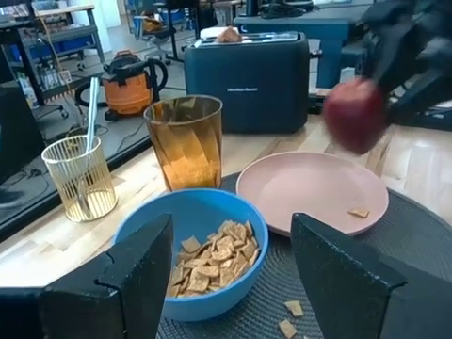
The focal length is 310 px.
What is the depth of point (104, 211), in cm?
45.6
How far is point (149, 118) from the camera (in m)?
0.339
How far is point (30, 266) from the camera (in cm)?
38.1
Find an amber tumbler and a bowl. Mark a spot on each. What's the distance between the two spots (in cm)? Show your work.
Amber tumbler: at (197, 141), depth ≈ 33.1 cm
Bowl: at (201, 207), depth ≈ 36.2 cm
Offset across the image ≈ 7.5 cm
Depth offset = 36.2 − 33.1 = 3.1 cm
Distance = √(offset across the image² + depth offset²) = √(7.5² + 3.1²) = 8.1 cm
